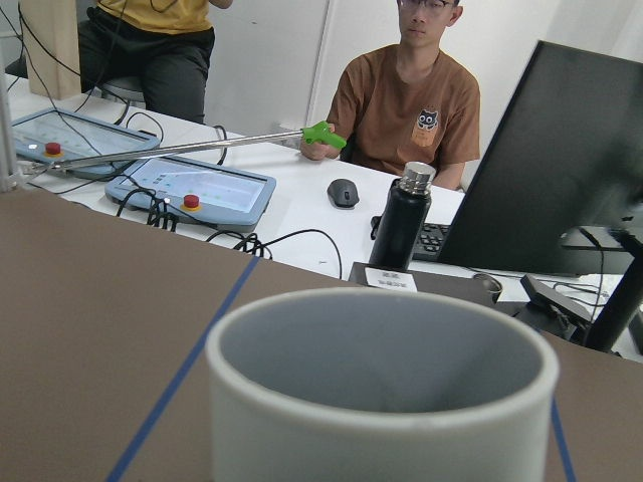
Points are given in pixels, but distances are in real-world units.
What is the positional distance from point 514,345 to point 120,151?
104.5cm

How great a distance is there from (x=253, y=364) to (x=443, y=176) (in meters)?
1.482

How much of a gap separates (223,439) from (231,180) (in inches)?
37.07

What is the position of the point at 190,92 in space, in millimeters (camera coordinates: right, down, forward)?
(-437, -485, 1534)

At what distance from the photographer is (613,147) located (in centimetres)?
59.8

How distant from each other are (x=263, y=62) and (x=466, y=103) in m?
1.304

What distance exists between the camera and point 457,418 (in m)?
0.085

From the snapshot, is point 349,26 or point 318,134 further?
point 349,26

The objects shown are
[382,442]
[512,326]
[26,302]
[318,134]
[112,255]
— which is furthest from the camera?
[318,134]

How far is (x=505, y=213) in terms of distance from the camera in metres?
0.636

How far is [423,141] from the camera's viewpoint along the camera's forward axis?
150.2cm

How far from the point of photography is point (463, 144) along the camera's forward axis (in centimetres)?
150.7

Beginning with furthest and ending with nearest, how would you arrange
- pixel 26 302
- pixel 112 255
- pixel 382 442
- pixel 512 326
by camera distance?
pixel 112 255, pixel 26 302, pixel 512 326, pixel 382 442

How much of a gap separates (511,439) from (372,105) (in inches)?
59.63

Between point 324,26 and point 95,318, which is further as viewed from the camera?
point 324,26

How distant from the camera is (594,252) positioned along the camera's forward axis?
720 millimetres

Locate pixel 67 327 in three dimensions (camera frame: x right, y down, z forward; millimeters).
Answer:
(-267, 93, 487)

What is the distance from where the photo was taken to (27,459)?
1.204 feet

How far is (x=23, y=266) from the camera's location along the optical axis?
551 millimetres

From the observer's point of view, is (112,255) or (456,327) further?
(112,255)

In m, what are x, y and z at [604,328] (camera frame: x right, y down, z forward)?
(0.424, 0.135, 0.699)

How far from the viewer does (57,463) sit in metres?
0.369

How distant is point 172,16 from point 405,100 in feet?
2.709
